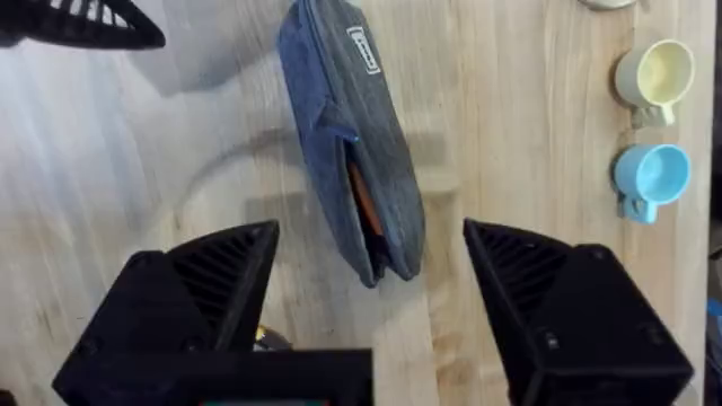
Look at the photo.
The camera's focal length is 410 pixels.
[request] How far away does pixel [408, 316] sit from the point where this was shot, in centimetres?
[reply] 40.7 centimetres
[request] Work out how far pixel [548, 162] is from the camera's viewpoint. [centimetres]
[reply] 39.9 centimetres
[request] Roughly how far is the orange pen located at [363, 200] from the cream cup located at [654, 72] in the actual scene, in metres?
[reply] 0.306 metres
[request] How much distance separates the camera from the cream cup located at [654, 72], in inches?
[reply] 15.0 inches
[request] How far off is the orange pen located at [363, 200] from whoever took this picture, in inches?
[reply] 11.6 inches
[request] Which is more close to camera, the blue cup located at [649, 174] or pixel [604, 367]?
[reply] Pixel [604, 367]
